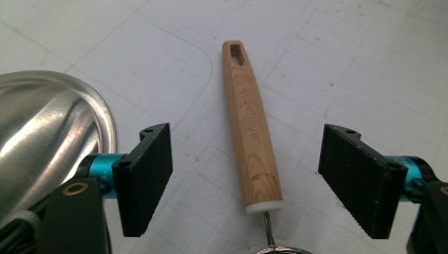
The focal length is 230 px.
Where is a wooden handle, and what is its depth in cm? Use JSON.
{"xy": [252, 131], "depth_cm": 13.1}
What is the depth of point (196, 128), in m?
0.153
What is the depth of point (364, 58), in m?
0.180
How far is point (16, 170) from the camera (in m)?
0.130
